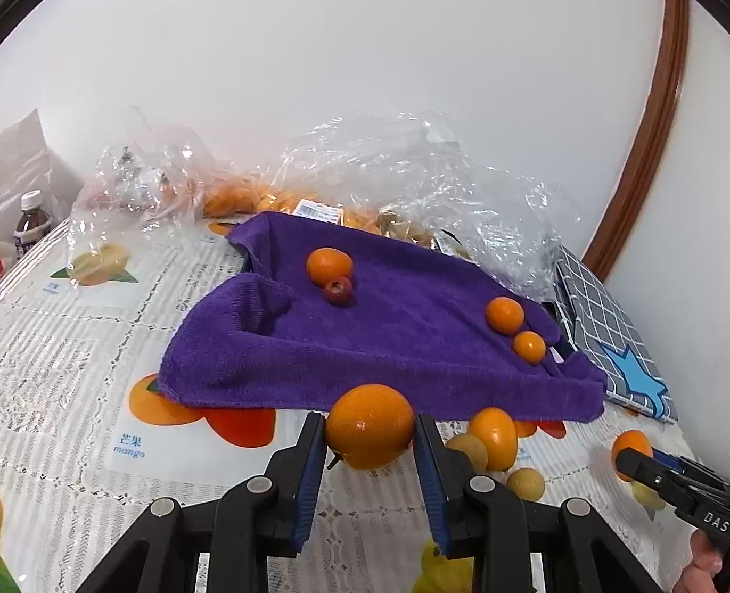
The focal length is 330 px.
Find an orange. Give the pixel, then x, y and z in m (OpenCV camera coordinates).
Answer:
(328, 265), at (-0.031, -0.027, 0.280)

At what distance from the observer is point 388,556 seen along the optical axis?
114mm

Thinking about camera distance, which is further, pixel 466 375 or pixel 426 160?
pixel 426 160

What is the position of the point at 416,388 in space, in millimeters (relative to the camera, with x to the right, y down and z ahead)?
(31, 55, 189)

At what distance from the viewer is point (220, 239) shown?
320 mm

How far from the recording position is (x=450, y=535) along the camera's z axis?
2.40 inches

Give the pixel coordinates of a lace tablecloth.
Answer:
(55, 375)

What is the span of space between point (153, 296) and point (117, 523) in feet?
0.56

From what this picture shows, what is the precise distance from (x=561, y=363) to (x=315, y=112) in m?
0.47

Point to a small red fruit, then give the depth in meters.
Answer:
(338, 290), 0.265 meters

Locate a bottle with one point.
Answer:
[31,223]

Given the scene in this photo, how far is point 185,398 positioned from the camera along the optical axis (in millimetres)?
146

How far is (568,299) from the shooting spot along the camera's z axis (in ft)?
1.40

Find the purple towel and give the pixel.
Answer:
[417, 353]

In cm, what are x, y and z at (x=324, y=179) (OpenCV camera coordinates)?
(-5.5, -16.0, 42.5)

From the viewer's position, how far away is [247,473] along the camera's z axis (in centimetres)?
13.1

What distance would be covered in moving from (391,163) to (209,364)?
0.39 metres

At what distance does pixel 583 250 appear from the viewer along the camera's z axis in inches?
26.38

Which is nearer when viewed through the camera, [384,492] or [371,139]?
[384,492]

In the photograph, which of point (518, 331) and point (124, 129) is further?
point (518, 331)

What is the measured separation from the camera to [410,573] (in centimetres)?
10.8

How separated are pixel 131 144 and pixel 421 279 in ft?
1.24
